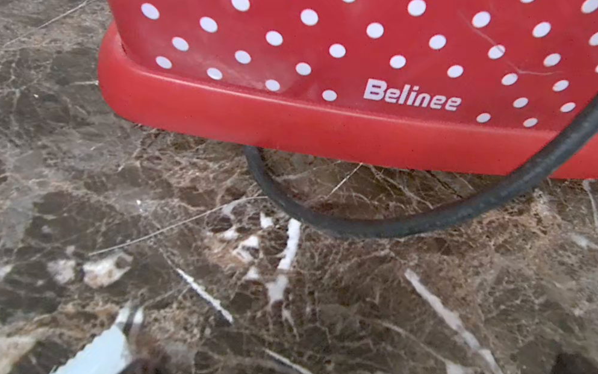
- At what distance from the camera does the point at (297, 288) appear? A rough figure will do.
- 18 cm
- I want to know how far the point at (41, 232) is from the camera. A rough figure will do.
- 18 cm
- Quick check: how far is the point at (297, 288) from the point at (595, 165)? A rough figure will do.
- 16 cm
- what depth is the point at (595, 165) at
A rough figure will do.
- 19 cm
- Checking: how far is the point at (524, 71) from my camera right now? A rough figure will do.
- 15 cm
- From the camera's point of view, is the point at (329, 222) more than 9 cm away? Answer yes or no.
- yes
